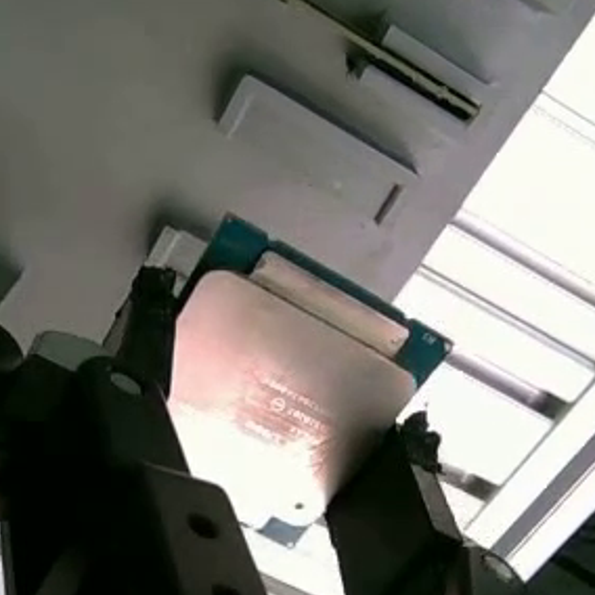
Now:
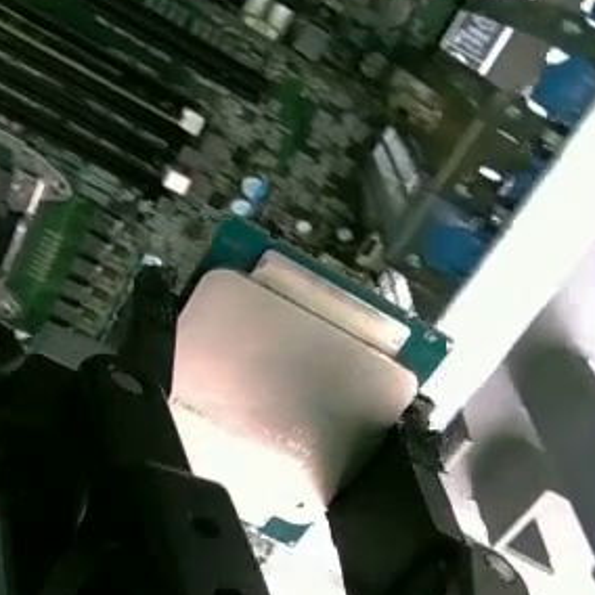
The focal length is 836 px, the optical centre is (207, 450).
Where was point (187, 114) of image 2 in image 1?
out of view
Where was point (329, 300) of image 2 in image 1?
moved
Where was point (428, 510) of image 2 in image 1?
on the gripper
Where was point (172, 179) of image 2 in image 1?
out of view
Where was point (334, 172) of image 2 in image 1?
out of view
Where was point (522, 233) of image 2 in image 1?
out of view
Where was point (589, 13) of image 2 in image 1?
out of view
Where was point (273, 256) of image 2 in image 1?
moved
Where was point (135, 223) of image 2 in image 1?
out of view
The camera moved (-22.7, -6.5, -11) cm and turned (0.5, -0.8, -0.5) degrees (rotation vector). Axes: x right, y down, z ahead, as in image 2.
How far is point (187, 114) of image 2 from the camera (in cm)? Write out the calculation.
In image 1: out of view, so can't triangulate
Depth by eye ~ 28.4 cm
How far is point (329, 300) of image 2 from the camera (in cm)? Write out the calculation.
In image 1: it moved, so can't triangulate
Depth by eye ~ 13.7 cm
